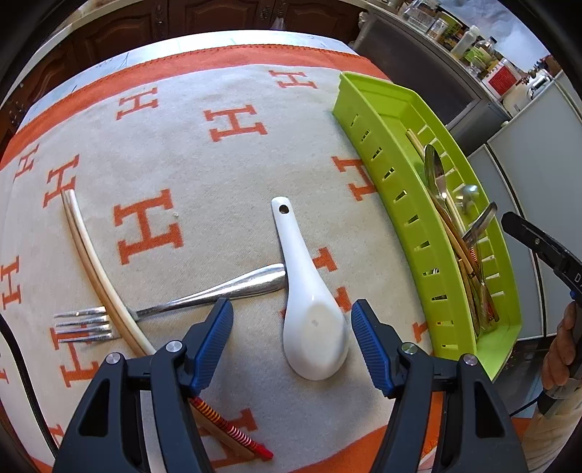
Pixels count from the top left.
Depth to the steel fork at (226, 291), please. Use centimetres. 12.6
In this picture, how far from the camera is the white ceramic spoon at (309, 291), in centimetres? 12.0
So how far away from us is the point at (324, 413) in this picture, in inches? 4.5
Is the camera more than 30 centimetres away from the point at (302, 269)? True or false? False.
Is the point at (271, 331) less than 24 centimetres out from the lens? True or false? True.
